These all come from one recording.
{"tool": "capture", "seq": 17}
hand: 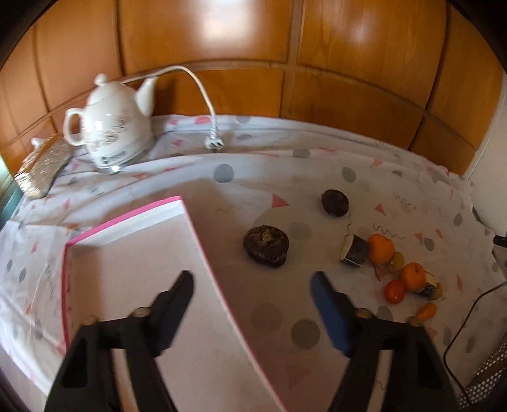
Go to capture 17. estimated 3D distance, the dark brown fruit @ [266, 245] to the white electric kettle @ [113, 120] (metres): 0.327
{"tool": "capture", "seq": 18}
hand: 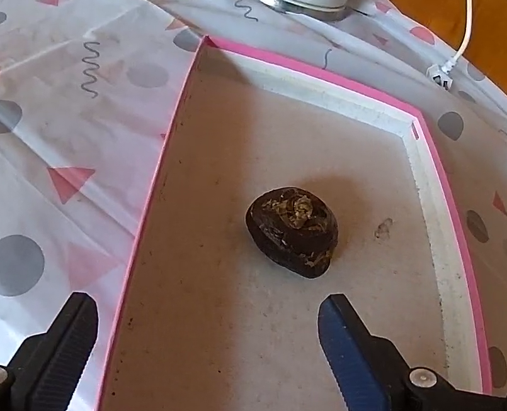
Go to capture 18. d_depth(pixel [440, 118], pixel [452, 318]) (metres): 0.142
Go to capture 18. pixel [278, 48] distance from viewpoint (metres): 0.329
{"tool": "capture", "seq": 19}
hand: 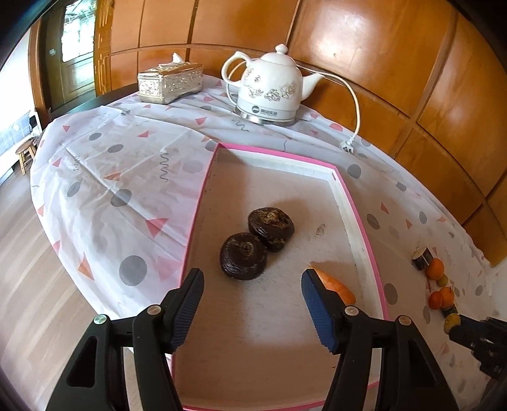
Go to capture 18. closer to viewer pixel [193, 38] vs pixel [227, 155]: pixel [227, 155]
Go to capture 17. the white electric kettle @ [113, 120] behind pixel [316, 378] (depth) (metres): 0.110
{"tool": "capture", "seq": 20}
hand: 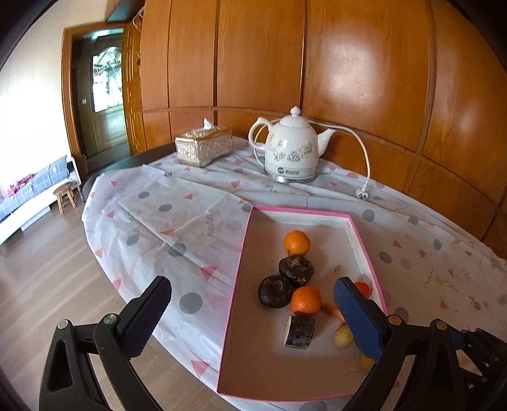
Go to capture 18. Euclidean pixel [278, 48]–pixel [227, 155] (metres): 0.153
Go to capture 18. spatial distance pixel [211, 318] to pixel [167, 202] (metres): 0.065
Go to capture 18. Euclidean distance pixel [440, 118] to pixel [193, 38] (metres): 0.249
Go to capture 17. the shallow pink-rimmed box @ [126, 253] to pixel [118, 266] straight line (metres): 0.019
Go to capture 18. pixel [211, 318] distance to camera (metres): 0.170
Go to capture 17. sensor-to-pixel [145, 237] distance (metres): 0.217
